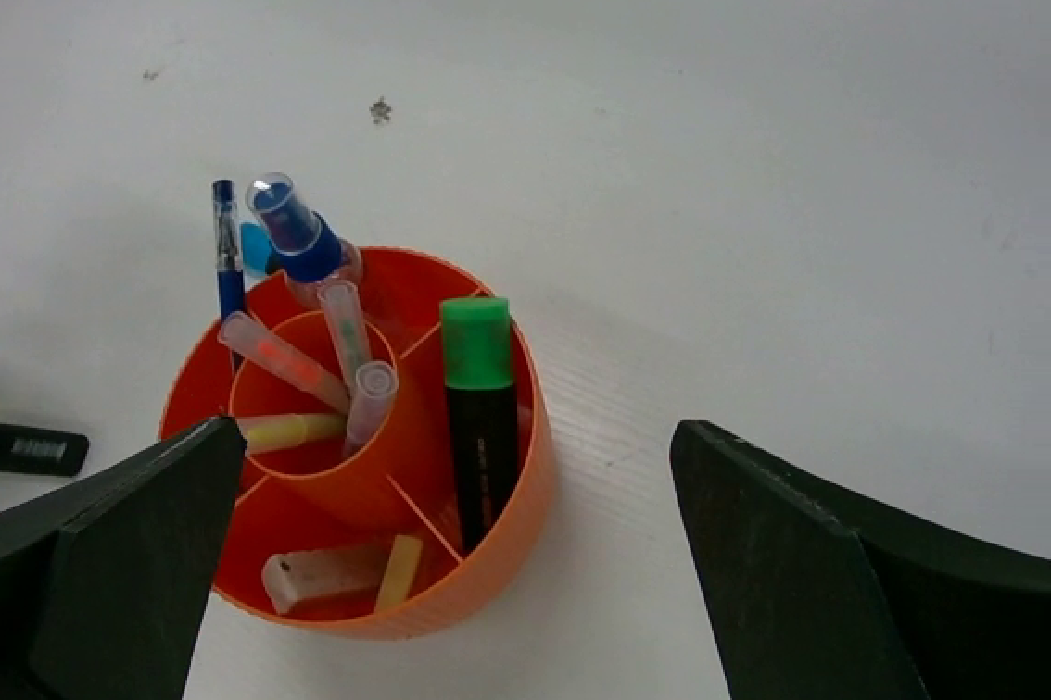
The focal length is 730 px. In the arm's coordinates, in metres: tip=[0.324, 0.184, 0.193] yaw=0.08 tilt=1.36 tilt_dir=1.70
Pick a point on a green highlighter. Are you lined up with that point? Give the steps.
Green highlighter: at (477, 325)
Spot straight below the gripper: (551, 589)
Error right in the image: about -0.012 m
Error up in the image: about 0.076 m
Image right, in the arm's axes = (cos(yaw), sin(yaw)) = (cos(0.08), sin(0.08)) = (0.997, 0.080)
Image up, in the arm's axes = (-sin(yaw), cos(yaw)) = (-0.080, 0.997)
Move = error right * image right + error up * image up = -0.012 * (0.997, 0.080) + 0.076 * (-0.080, 0.997) = (-0.018, 0.075) m
New position = tip + move = (0.324, 0.184) + (-0.018, 0.075) = (0.306, 0.259) m
Distance to move = sqrt((-0.018)^2 + 0.075^2) = 0.077 m
Lined up (within 0.02 m)? 0.077 >= 0.02, so no
